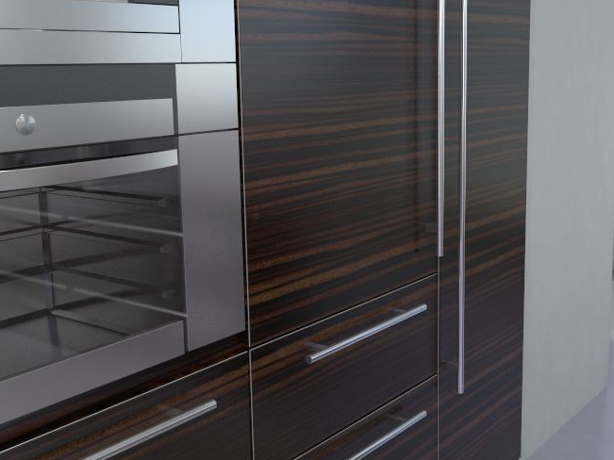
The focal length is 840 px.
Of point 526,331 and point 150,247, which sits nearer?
point 150,247

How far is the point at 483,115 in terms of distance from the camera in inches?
98.3

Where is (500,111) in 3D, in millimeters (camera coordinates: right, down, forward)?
(600, -367, 2586)

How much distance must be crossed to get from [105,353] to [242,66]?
2.02 feet

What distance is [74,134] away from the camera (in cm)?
136

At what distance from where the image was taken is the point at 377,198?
6.84ft

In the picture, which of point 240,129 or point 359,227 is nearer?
point 240,129

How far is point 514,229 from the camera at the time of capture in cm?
275

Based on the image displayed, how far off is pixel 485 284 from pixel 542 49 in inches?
36.1

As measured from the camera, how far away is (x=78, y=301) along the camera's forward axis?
1397 mm

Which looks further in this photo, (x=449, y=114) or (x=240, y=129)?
(x=449, y=114)

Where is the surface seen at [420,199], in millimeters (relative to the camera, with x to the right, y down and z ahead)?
(305, -83, 2251)

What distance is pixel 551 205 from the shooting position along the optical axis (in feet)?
10.3

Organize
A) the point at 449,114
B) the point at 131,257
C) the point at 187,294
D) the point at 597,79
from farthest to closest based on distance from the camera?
the point at 597,79 > the point at 449,114 > the point at 187,294 > the point at 131,257

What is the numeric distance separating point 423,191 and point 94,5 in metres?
1.15

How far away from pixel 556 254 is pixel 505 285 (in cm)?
60

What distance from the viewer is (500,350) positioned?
2.76 metres

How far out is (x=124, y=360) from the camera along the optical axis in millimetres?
1488

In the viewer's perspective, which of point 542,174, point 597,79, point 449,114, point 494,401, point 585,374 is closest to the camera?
point 449,114

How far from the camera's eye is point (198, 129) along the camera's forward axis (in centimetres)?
157

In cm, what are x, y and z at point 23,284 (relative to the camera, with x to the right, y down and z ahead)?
(-44, 8, 131)

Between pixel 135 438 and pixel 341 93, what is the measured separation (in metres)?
0.90

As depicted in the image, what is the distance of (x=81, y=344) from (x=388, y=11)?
1.12m
